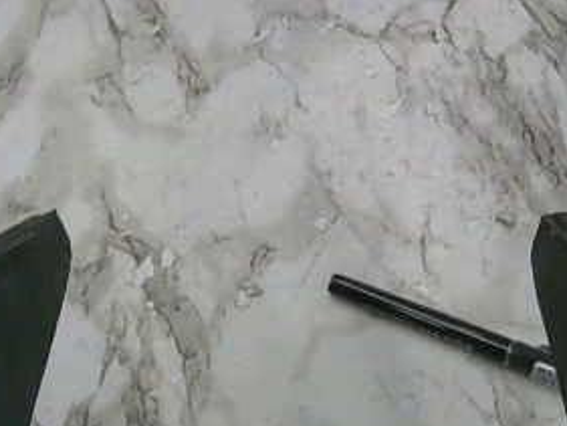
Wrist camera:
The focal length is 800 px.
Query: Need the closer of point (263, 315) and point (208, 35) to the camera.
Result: point (263, 315)
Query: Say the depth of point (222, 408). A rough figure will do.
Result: approximately 32 centimetres
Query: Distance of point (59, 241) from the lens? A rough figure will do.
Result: approximately 15 centimetres
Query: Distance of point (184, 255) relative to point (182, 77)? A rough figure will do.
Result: approximately 9 centimetres
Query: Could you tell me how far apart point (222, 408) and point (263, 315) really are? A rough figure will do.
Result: approximately 4 centimetres
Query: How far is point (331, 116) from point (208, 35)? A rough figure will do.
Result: approximately 8 centimetres
